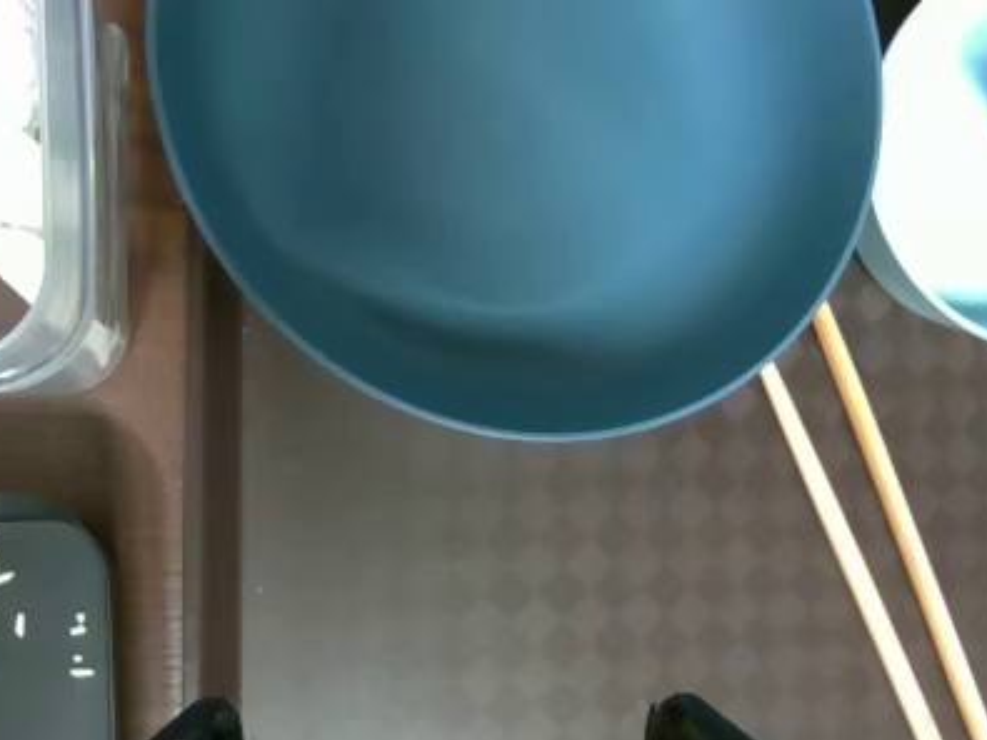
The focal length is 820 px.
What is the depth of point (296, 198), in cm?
24.5
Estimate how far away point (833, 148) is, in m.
0.246
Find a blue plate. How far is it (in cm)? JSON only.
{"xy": [528, 191], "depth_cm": 26.1}
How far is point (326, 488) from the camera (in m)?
0.246
